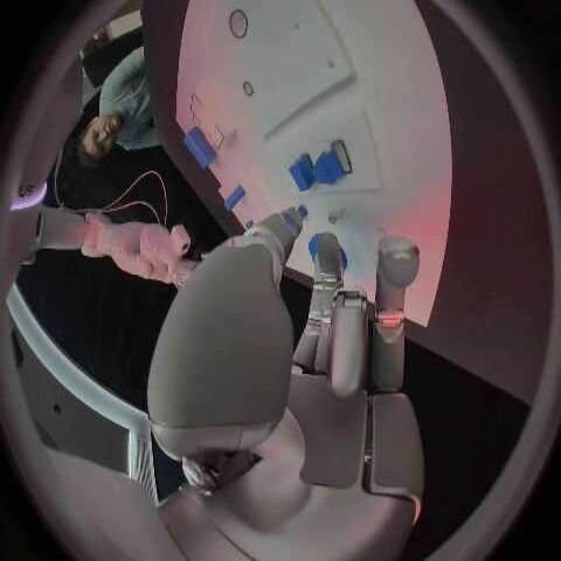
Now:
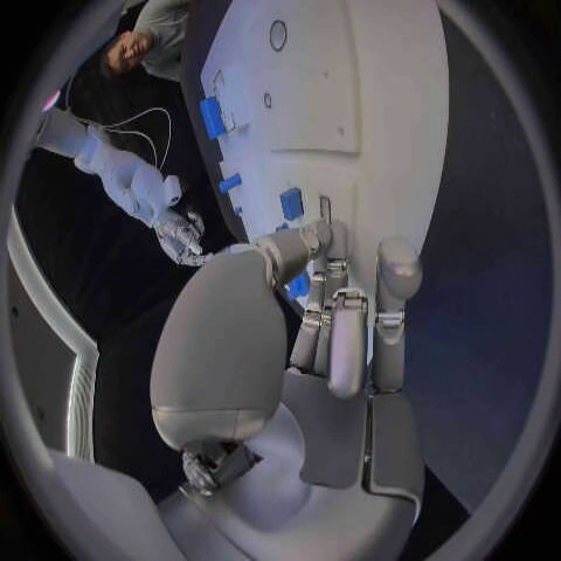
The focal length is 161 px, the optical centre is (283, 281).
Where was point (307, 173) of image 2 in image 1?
[310, 130]
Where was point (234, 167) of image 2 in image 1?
[233, 182]
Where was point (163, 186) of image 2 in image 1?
[170, 238]
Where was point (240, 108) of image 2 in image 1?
[222, 115]
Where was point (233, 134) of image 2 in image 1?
[223, 149]
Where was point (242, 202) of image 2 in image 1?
[251, 213]
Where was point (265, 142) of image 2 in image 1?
[257, 130]
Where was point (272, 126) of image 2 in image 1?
[260, 109]
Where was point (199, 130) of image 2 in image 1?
[190, 172]
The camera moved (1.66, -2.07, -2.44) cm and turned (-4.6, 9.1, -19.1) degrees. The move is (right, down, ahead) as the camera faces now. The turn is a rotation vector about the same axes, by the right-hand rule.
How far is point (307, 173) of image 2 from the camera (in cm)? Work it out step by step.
In image 1: (310, 130)
Lens distortion: too large to triangulate
Estimated depth ≈ 12.9 cm
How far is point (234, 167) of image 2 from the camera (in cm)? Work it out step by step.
In image 1: (233, 182)
Lens distortion: too large to triangulate
Estimated depth ≈ 25.0 cm
